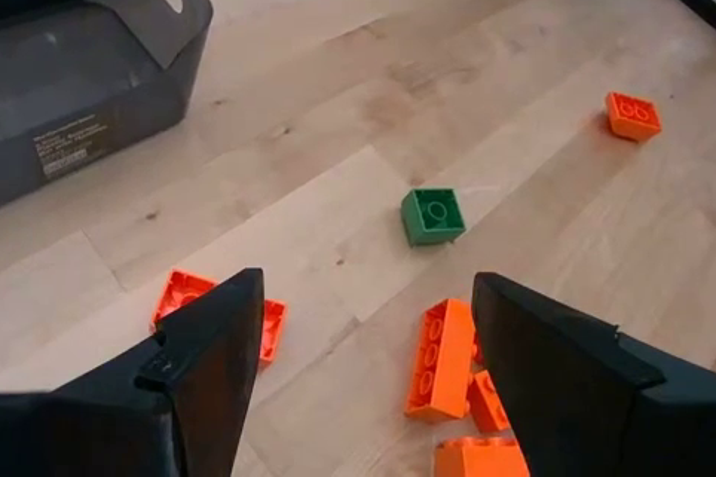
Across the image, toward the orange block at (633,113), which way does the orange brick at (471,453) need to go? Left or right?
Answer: Right.
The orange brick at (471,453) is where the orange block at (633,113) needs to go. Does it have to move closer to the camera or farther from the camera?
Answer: Closer.
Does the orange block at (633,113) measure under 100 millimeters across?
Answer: Yes.
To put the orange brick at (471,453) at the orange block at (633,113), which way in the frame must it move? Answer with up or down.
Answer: Up.
